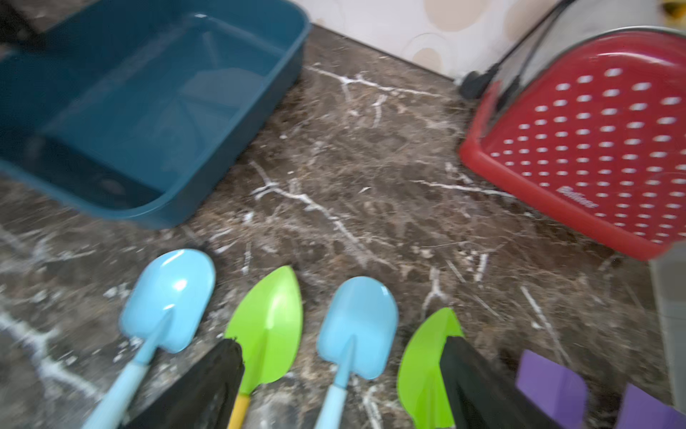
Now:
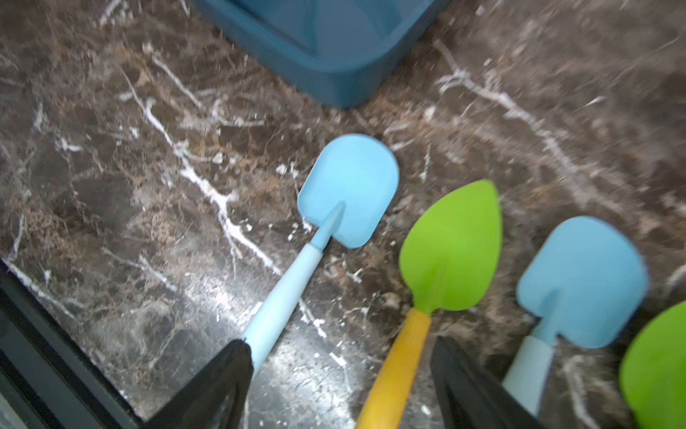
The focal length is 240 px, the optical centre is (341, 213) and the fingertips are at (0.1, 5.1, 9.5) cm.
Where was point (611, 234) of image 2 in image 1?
[376, 285]
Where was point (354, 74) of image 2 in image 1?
[160, 209]
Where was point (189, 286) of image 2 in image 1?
out of view
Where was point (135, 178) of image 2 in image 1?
out of view
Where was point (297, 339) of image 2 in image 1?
out of view
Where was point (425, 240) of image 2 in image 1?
[243, 327]
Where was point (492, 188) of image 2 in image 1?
[290, 271]
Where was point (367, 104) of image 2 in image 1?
[194, 219]
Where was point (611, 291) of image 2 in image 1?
[380, 328]
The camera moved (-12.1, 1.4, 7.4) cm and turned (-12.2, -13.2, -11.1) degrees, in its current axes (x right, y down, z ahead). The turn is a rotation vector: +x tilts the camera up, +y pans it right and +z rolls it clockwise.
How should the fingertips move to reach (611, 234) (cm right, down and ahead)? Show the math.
Match in image 1: (376, 285)
Lens distortion: small
With the camera's turn undone = (376, 285) rotated by (12.2, 13.2, 11.1) degrees = (422, 245)
Shift in x = 422 - 611 = -189 px
Pixels from centre = 422 - 341 = 81 px
Depth = (focal length × move right - pixels from centre × move ahead) / shift = (240 × (-12.1) - 81 × 7.4) / (-189) = (-2904 - 599.4) / (-189) = -3503.4 / (-189) = 18.5 cm
Right of the camera = (x - centre x) × depth / focal length = (611 - 341) × 18.5 / 240 = 20.8 cm
Down from the camera = (y - centre y) × depth / focal length = (234 - 213) × 18.5 / 240 = 1.6 cm
From the fingertips = (right, down, depth) - fingertips = (20.8, 1.6, 18.5) - (0.1, 5.1, 9.5) = (20.7, -3.5, 9.0) cm
Would closing now pinch that exact spot? no
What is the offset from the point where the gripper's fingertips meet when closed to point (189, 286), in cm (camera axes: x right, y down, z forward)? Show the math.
Match in image 1: out of view, so can't triangulate
Estimated depth ≈ 21.0 cm
Right of the camera ≈ -13.4 cm
Down from the camera ≈ 6.0 cm
From the fingertips = (right, down, depth) - fingertips = (-13.4, 6.0, 21.0) - (0.1, 5.1, 9.5) = (-13.5, 0.9, 11.5) cm
Would closing now pinch that exact spot? no
